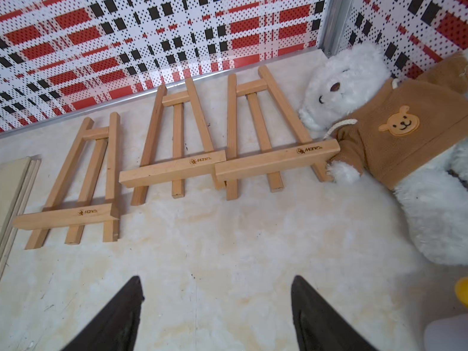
Q: How far ahead of the fingertips is the wooden easel leg seen at (138, 196), measured along the gripper's pointing direction?
A: Roughly 245 millimetres.
Q: Do we move right or left to line up with the small wooden easel seen at (83, 215)?
A: Left.
Q: What is the remaining forward travel for the fingers to reach the small wooden easel seen at (83, 215)?
A: Roughly 202 millimetres.
